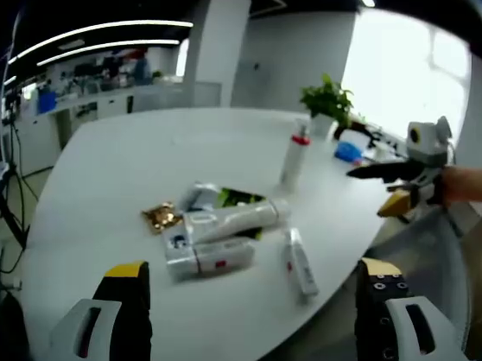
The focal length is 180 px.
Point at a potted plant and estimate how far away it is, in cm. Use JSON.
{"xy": [328, 104], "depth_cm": 89.7}
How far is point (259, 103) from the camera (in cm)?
305.3
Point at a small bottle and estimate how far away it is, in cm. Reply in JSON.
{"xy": [300, 141], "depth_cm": 37.2}
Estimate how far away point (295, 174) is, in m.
0.41
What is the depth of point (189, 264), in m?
0.21
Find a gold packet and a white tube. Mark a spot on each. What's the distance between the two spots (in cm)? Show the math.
Gold packet: at (161, 218), depth ≈ 29.1 cm
White tube: at (206, 226), depth ≈ 27.8 cm
Gap across the image ≈ 8.4 cm
Depth gap = 29.1 − 27.8 = 1.3 cm
Straight-line distance = √(gap across the image² + depth gap²) = √(8.4² + 1.3²) = 8.5 cm
